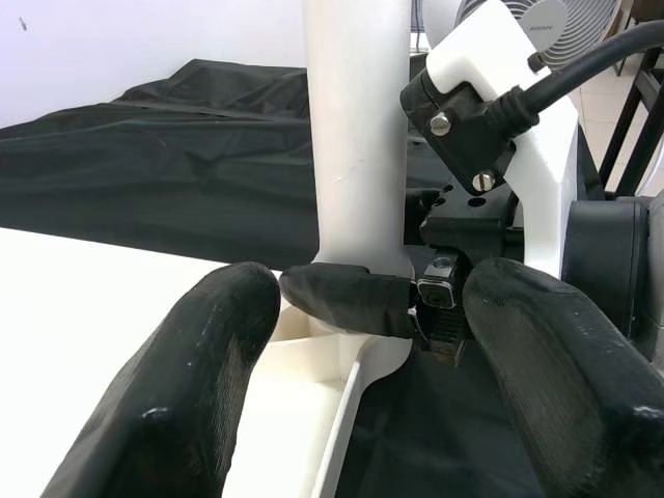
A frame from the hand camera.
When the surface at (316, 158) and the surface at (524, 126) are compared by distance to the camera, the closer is the surface at (524, 126).
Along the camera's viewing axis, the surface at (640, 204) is twelve centimetres out.
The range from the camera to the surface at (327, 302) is sixteen centimetres.
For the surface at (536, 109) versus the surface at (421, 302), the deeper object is the surface at (421, 302).
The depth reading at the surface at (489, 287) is nine centimetres.
